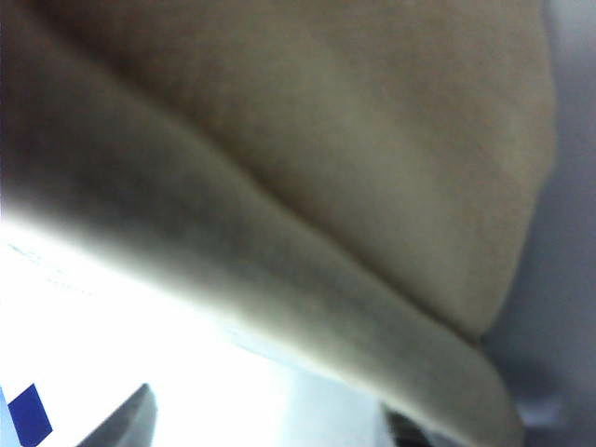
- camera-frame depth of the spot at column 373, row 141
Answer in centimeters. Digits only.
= 9.3
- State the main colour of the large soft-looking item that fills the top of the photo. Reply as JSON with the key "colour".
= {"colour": "brown"}
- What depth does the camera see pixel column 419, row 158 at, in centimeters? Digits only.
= 9.7
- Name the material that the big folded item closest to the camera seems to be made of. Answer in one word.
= Fabric
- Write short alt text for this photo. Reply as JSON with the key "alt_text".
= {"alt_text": "Blurry close-up of folded brown cloth above a bright white surface, with a small dark blue shape in the lower left corner"}
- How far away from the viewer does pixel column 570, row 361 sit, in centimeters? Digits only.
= 8.9
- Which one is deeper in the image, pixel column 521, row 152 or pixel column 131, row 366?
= pixel column 131, row 366
